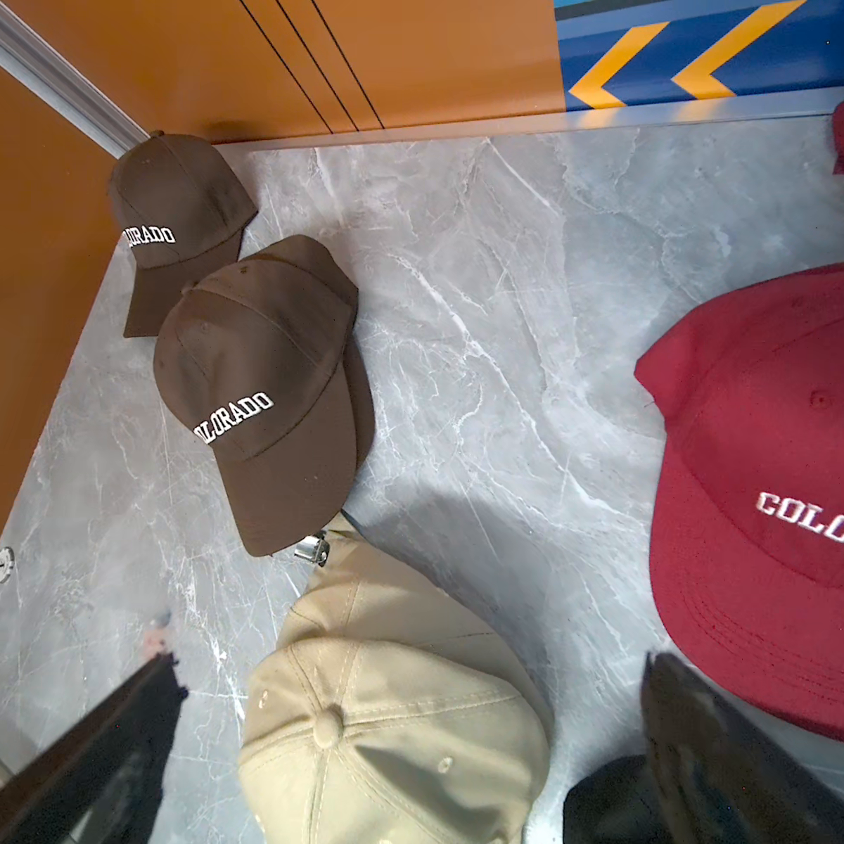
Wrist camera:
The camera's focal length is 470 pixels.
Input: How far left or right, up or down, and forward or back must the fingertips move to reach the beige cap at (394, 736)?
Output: I'd say 0.9 cm to the left, 15.3 cm down and 8.1 cm forward.
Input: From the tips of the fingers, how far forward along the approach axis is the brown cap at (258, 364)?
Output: 28.9 cm.
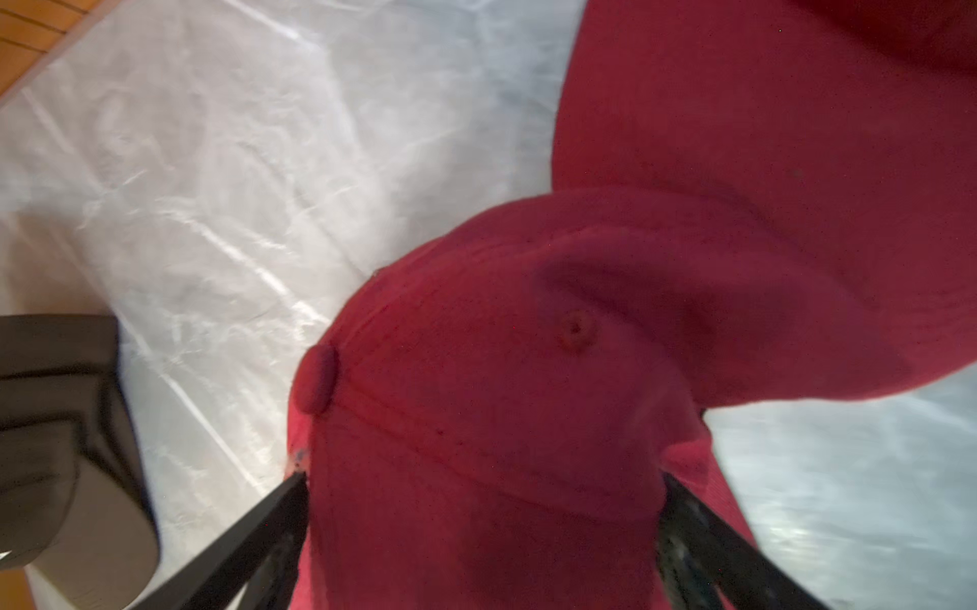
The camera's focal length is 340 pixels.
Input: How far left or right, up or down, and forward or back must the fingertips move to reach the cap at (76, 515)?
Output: I'd say 31.2 cm to the left, 17.2 cm down and 10.1 cm forward.
